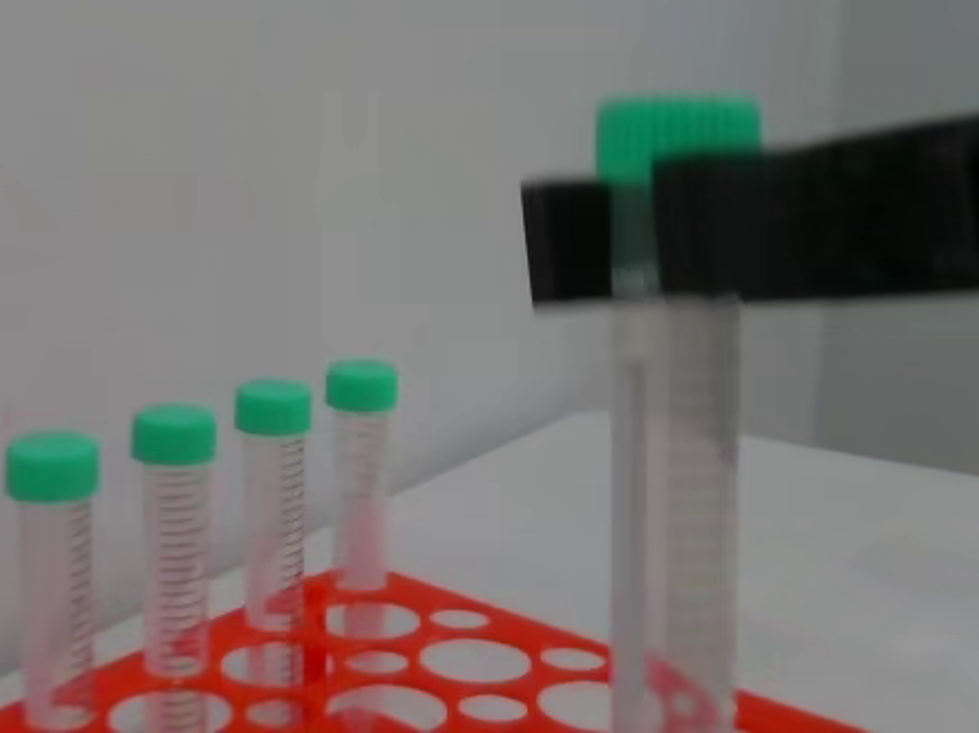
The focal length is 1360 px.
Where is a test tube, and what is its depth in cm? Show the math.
Pixel: (52, 465)
Edges: (21, 582), (92, 582)
Span in the image = 92 − 21 = 71 px
Physical span ≈ 1.7 cm
Distance = focal length × physical span ÷ span in the image = 1360 × 1.7 ÷ 71 = 32.6 cm
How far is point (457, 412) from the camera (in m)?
0.64
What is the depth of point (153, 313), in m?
0.48
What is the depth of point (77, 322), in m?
0.45
